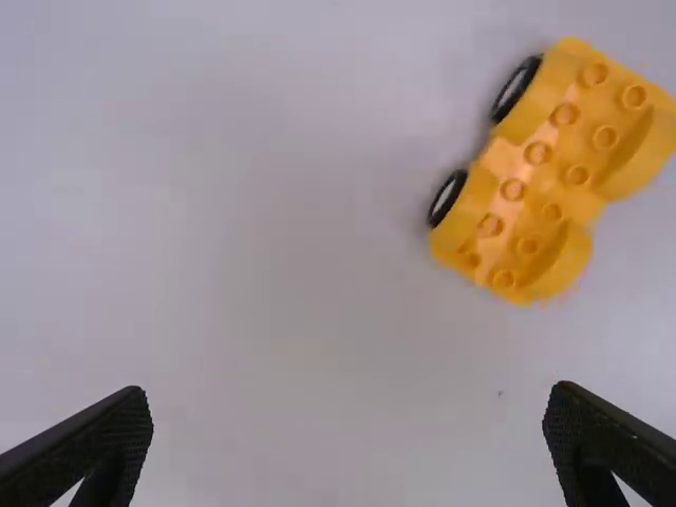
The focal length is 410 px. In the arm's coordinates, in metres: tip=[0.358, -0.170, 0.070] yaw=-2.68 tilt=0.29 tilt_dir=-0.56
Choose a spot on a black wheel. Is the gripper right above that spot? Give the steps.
Black wheel: pixel (449, 196)
Spot straight below the gripper: (382, 284)
Gap right in the image ≈ 0.027 m
Gap up in the image ≈ 0.043 m
Image right, in the arm's axes = (cos(yaw), sin(yaw)) = (cos(-2.68), sin(-2.68)) = (-0.895, -0.445)
Image up, in the arm's axes = (-sin(yaw), cos(yaw)) = (0.445, -0.895)
Move = gap right × image right + gap up × image up = 0.027 × (-0.895, -0.445) + 0.043 × (0.445, -0.895) = (-0.005, -0.050) m
Target = tip + move = (0.358, -0.170) + (-0.005, -0.050) = (0.353, -0.220) m
Length of the move = √((-0.005)² + (-0.050)²) = 0.050 m
Lined up (within 0.02 m)? 0.050 ≥ 0.02, so no
